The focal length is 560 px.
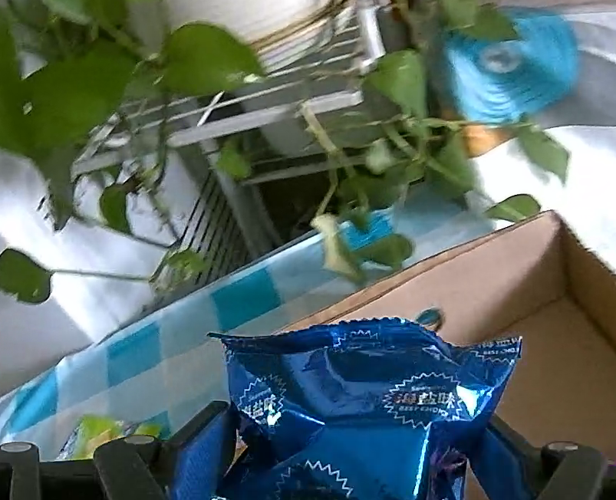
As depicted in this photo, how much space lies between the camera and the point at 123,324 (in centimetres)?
53.0

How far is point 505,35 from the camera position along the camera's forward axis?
352mm

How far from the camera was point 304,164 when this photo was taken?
671mm

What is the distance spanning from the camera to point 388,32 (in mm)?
369

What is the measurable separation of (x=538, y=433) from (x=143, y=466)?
0.249m

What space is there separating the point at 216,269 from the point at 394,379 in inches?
24.12

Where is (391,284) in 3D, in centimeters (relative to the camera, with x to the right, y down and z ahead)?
(4.4, 1.8, 29.8)

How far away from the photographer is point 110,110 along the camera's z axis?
0.303 metres

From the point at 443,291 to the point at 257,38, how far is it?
205mm

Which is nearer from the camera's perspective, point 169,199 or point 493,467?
point 493,467

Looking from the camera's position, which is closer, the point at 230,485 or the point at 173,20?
the point at 230,485

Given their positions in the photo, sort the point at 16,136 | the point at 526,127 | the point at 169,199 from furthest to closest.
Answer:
the point at 169,199 > the point at 526,127 > the point at 16,136

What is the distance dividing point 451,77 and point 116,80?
0.760ft

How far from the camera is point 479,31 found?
35.9 cm

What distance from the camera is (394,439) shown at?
105mm

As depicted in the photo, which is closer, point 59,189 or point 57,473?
point 57,473

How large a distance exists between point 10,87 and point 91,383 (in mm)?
279

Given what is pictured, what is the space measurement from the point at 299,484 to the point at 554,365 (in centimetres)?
24.4

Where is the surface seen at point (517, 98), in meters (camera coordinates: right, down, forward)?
(0.157, -0.116, 0.400)

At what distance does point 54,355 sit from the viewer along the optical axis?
0.515 m

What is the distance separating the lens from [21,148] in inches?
11.30

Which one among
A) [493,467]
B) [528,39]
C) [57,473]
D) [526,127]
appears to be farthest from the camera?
[526,127]

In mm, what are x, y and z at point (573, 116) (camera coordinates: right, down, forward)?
(203, -105, 398)
